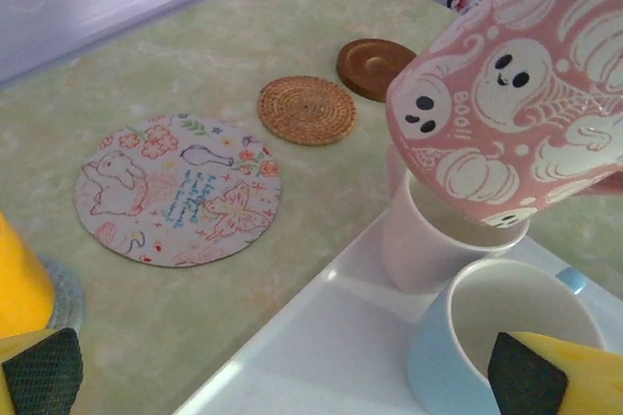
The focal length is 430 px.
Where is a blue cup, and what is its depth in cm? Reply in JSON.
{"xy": [498, 295], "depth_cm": 26.2}
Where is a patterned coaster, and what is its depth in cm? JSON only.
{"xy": [178, 190], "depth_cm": 38.2}
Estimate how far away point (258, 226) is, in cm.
36.7
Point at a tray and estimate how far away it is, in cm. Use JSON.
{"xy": [315, 383], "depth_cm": 29.3}
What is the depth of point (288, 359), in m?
0.301
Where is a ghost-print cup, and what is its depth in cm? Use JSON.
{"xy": [505, 117], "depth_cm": 15.9}
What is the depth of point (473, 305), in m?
0.274
